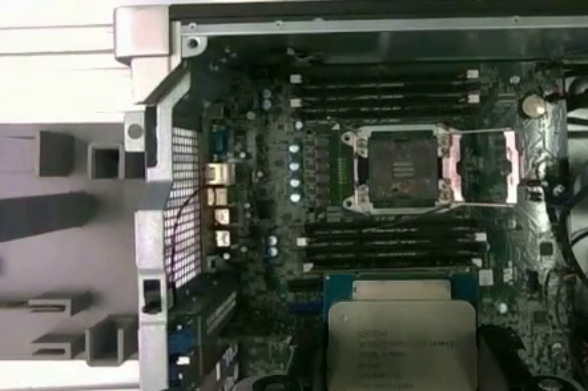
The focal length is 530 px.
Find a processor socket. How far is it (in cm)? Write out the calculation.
Location: (399, 168)
Edges: (354, 170), (457, 168)
Apparent size = √((457 - 354)² + (170 - 168)²) = 103 px
Actual size ≈ 8.7 cm
Depth = focal length · actual size / apparent size = 530 · 8.7 / 103 = 44.8 cm
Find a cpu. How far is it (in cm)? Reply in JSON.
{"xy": [402, 358], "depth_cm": 15.1}
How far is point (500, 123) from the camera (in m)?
0.458
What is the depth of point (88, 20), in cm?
47.4
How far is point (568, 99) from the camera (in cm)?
46.9
